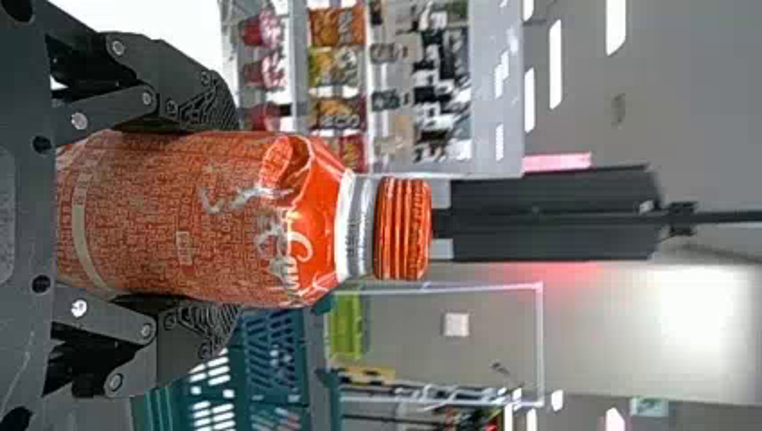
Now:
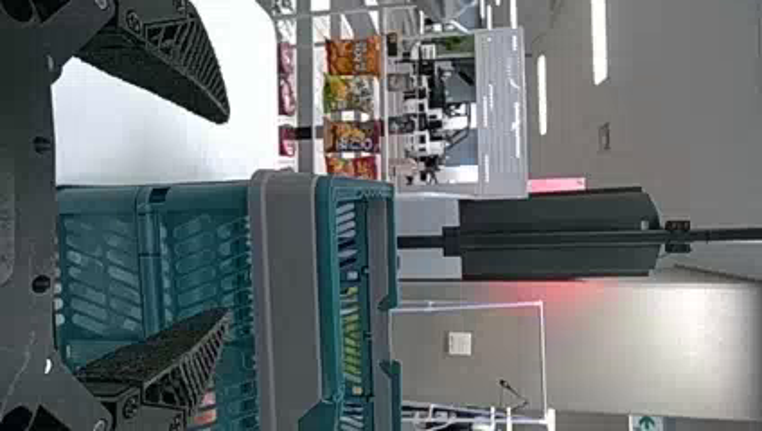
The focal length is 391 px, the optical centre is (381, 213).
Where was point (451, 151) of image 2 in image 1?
[464, 125]
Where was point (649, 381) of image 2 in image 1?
[650, 365]
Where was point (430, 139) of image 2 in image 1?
[440, 112]
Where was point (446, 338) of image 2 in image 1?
[443, 319]
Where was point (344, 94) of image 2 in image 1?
[328, 68]
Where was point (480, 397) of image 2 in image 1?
[475, 377]
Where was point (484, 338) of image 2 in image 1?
[481, 319]
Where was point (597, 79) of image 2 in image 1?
[610, 48]
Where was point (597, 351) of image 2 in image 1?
[597, 334]
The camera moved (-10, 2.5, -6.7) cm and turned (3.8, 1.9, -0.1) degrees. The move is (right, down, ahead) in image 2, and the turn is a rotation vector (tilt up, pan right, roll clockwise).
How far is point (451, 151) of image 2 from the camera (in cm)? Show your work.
In image 1: (464, 125)
Lens distortion: small
With the camera's turn undone = (464, 125) rotated by (-3.8, -1.9, 0.1) degrees = (450, 152)
Shift in x = 450 - 451 = -1 px, too small to triangulate
Depth: about 745.3 cm
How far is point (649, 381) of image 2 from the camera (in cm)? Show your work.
In image 1: (650, 365)
Lens distortion: small
With the camera's turn undone = (650, 365) rotated by (-3.8, -1.9, 0.1) degrees = (638, 392)
Shift in x = 638 - 649 = -11 px
Pixels from centre = 638 - 381 = 257 px
Depth = (focal length * move right - pixels from centre * move ahead) / shift = (391 * (-10) - 257 * (-6.7)) / (-11) = (-3910 - (-1721.9)) / (-11) = -2188.1 / (-11) = 198.9 cm
